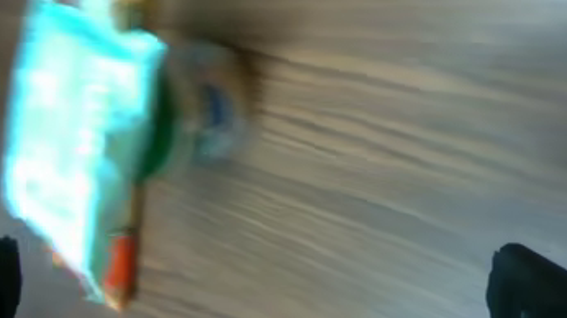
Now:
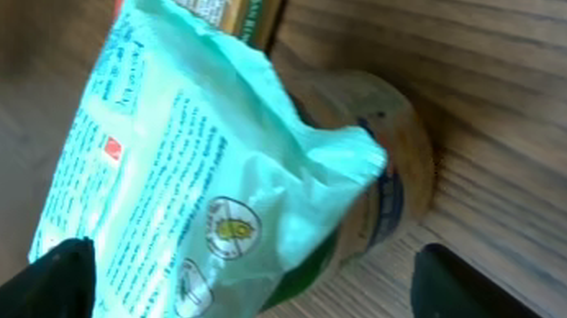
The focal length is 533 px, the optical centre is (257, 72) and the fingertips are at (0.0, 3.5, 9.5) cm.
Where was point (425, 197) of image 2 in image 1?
[246, 103]
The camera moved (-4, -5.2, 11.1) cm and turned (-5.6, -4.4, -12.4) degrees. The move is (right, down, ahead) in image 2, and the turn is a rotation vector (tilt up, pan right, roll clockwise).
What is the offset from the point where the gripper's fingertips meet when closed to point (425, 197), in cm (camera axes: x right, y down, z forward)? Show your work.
In image 1: (246, 103)
Lens distortion: small
With the camera's turn undone = (246, 103) rotated by (5.6, 4.4, 12.4) degrees = (286, 53)
Disparity in y = 53 - 197 = -144 px
Pixels from centre = 53 - 72 = -19 px
Depth = (focal length * move down - pixels from centre * move ahead) / disparity = (533 * (-5.2) - (-19) * 11.1) / (-144) = (-2771.6 - (-210.9)) / (-144) = -2560.7 / (-144) = 17.8 cm
Right of the camera = (x - centre x) * depth / focal length = (425 - 257) * 17.8 / 533 = 5.6 cm
Down from the camera = (y - centre y) * depth / focal length = (197 - 72) * 17.8 / 533 = 4.2 cm
Offset = (right, down, depth) - fingertips = (5.6, 4.2, 17.8) - (0.0, 3.5, 9.5) = (5.6, 0.7, 8.3) cm
Between the fingers? no
